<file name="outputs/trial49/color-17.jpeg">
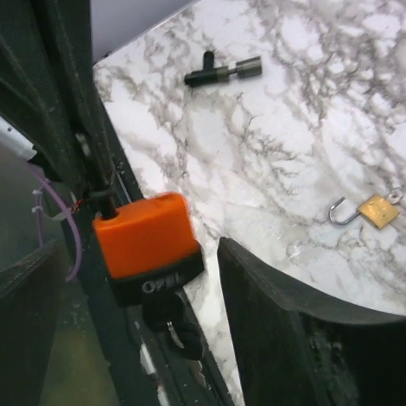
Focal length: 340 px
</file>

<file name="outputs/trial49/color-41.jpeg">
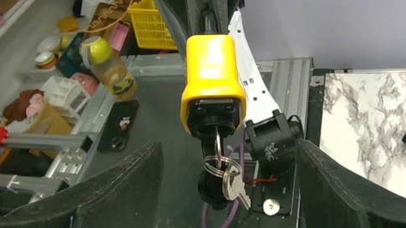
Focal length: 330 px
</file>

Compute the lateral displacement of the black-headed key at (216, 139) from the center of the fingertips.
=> left by 0.7 cm
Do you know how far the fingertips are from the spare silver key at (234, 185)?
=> 3.2 cm
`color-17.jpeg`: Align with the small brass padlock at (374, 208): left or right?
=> right
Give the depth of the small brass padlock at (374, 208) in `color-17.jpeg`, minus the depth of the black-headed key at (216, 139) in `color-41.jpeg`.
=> 26.5 cm
